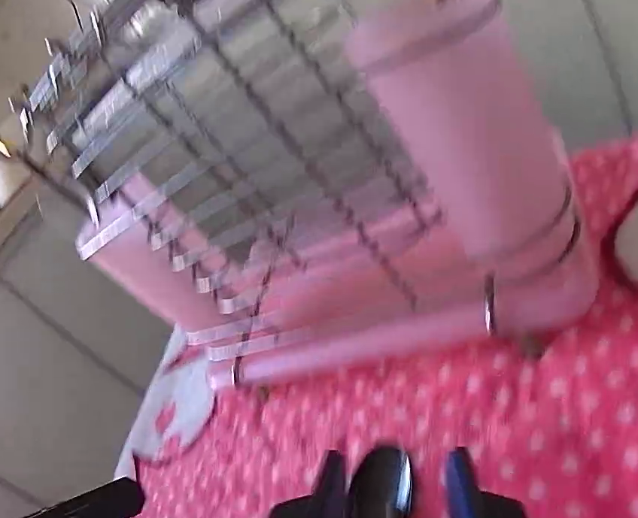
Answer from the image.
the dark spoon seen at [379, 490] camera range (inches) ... 7.8
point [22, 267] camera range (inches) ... 34.9
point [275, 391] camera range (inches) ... 12.5
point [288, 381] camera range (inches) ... 12.4
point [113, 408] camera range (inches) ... 37.7
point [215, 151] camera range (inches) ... 38.5
